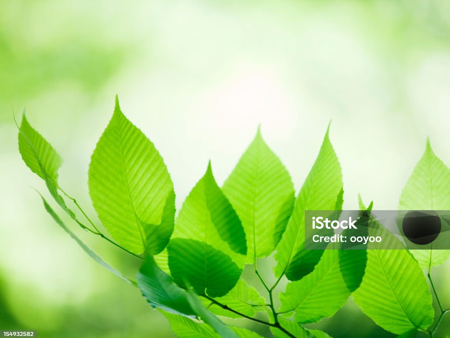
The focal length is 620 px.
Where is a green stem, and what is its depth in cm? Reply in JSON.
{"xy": [255, 319], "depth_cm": 28.4}
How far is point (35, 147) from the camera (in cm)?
28.2
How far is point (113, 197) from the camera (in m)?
0.27
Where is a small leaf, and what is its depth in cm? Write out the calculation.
Location: (131, 187)
Opposite edges: (116, 98), (153, 253)
Apparent span = √((153 − 116)² + (253 − 98)²) = 159 px
Real span ≈ 7.0 cm
Depth = focal length × real span ÷ apparent span = 620 × 7.0 ÷ 159 = 27.3 cm
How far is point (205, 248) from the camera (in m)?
0.27
